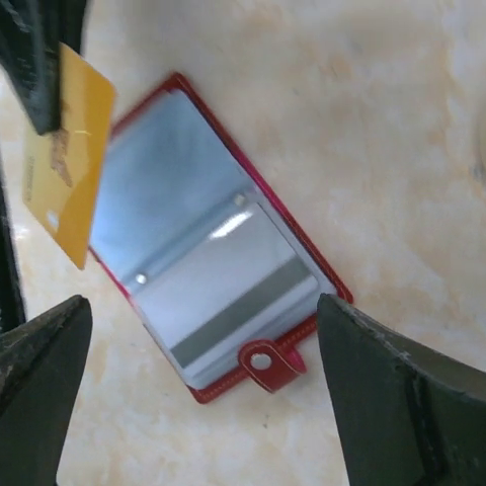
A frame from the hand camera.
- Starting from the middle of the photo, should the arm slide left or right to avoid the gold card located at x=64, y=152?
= right
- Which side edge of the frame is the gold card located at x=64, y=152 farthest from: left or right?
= right
